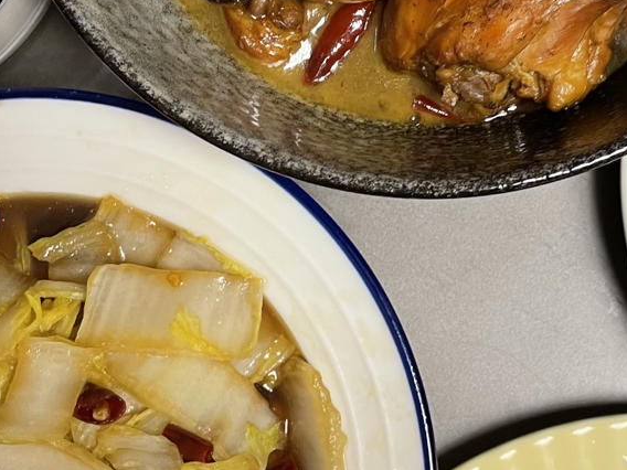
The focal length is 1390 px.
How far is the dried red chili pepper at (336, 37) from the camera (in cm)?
35.7
